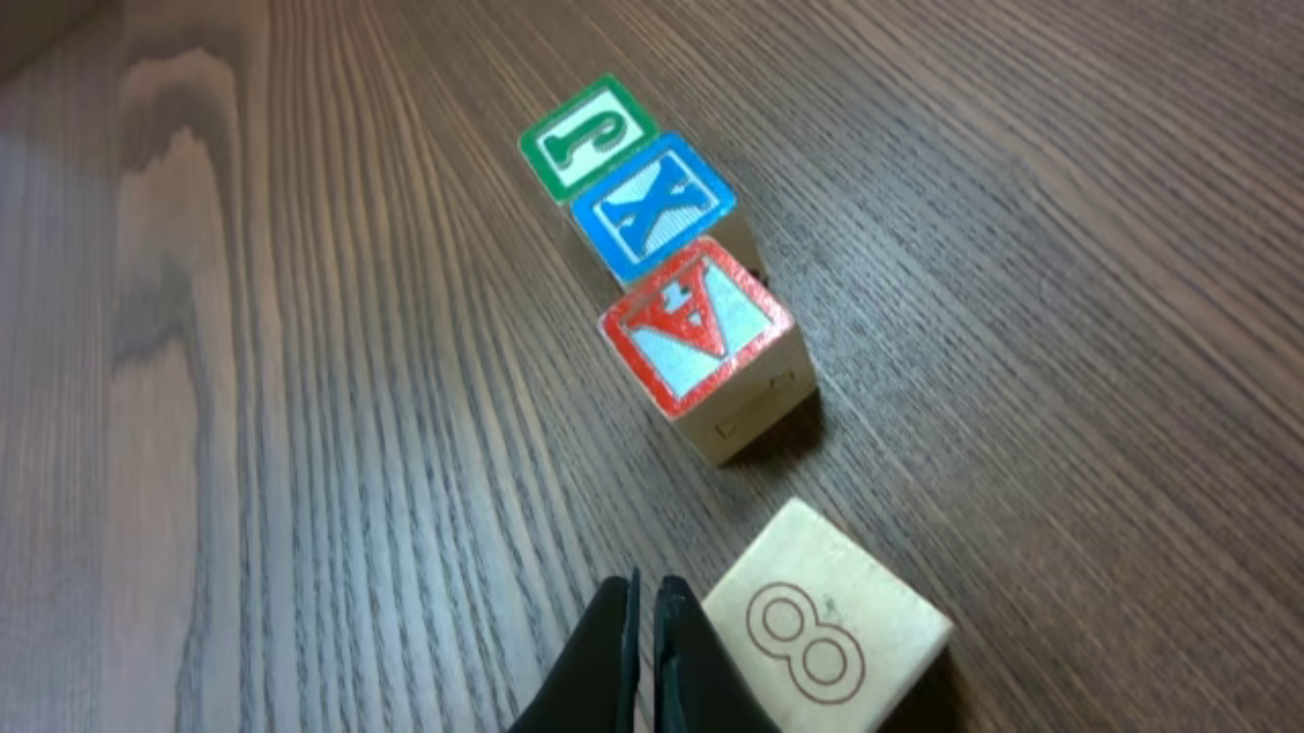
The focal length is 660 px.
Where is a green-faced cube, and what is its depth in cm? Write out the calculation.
Position in the image: (600, 125)
Edge pixels: (537, 173), (634, 102)
Apparent size = √((634 - 537)² + (173 - 102)²) = 120 px
Actual size ≈ 2.9 cm
Distance = focal length × actual size / apparent size = 660 × 2.9 / 120 = 15.9 cm
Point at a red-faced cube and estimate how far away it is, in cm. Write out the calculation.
Position in the image: (699, 328)
Edge pixels: (652, 271), (773, 422)
Apparent size = √((773 - 652)² + (422 - 271)²) = 193 px
Actual size ≈ 4.0 cm
Distance = focal length × actual size / apparent size = 660 × 4.0 / 193 = 13.7 cm
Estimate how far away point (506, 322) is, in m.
0.183
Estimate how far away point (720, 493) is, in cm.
14.2
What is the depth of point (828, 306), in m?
0.151
